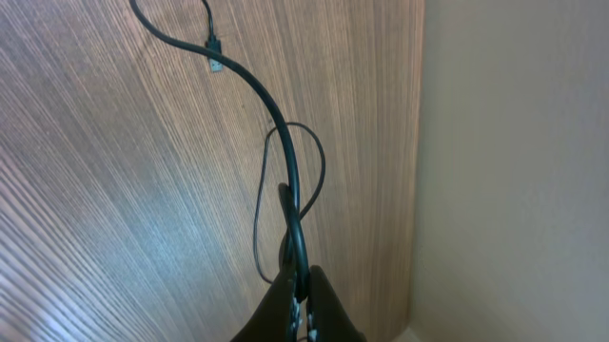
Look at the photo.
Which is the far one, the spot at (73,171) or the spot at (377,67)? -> spot at (377,67)
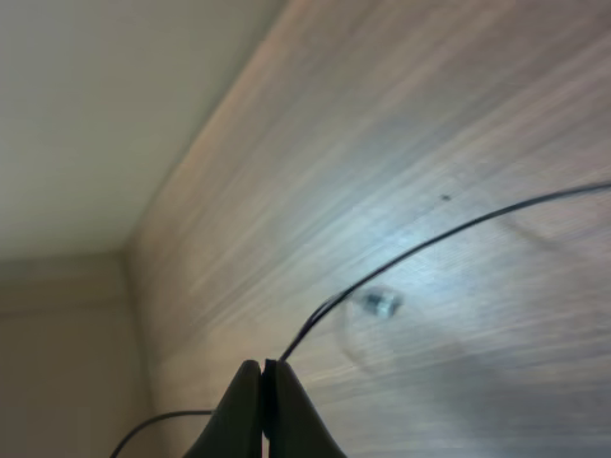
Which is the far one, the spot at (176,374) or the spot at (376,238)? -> spot at (176,374)
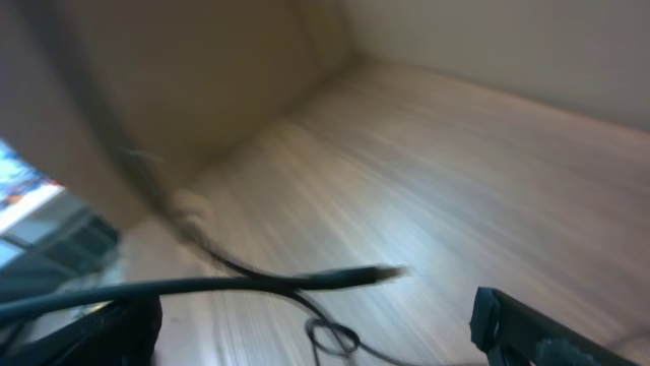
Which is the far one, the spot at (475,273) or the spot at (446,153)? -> spot at (446,153)
